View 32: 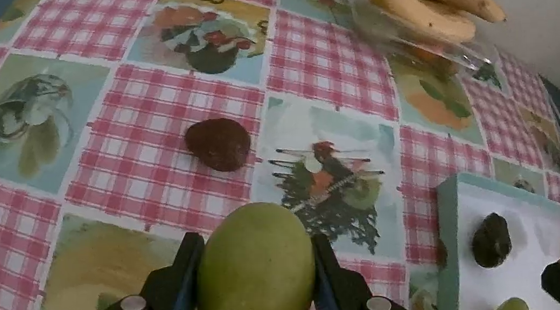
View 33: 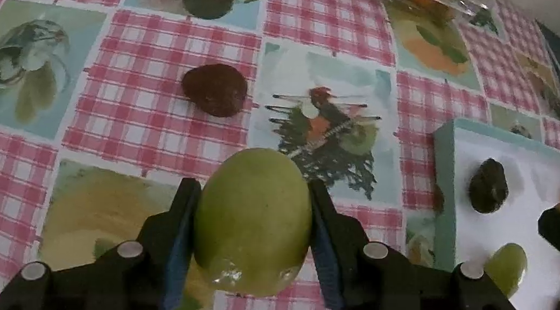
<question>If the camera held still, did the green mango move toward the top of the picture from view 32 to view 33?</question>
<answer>yes</answer>
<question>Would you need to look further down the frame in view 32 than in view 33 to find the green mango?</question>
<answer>yes</answer>
